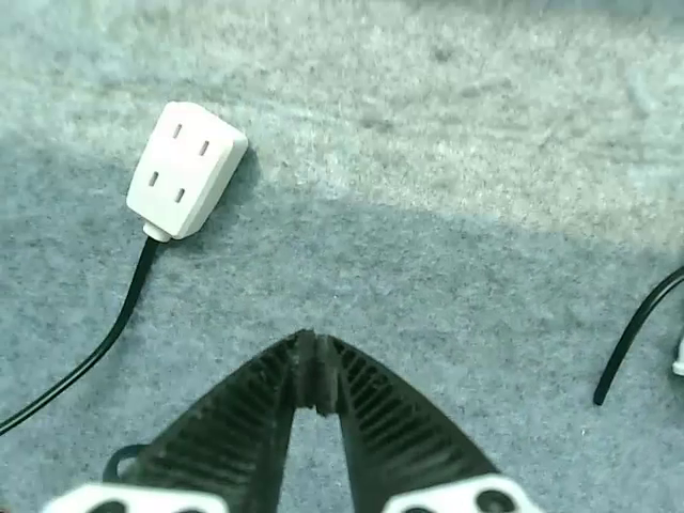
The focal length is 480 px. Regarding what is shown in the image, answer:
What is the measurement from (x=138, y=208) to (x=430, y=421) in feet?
0.48

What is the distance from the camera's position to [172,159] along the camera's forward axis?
0.616 feet

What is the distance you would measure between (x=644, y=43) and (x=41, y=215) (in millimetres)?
265

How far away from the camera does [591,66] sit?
0.20m

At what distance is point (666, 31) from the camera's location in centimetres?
19.5

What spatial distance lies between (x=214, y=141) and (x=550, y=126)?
13.7cm

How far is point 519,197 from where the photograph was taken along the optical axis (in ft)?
0.67

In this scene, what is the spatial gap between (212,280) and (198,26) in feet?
0.35

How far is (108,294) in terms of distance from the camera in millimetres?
217

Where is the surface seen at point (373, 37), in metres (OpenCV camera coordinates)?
(0.008, -0.091, 0.200)

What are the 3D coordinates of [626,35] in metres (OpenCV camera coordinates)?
(0.110, -0.090, 0.196)

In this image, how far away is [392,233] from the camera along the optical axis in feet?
0.69

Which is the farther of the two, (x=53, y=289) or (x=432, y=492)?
(x=53, y=289)

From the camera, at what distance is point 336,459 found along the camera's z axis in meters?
0.23

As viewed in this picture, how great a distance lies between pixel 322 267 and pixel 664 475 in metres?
0.19

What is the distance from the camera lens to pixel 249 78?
20.3 centimetres

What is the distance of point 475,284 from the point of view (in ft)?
0.69

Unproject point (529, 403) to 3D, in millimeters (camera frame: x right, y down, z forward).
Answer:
(79, 66, 220)

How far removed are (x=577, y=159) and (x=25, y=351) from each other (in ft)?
0.85

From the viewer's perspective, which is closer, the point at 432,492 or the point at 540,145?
the point at 432,492

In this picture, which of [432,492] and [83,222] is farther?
[83,222]
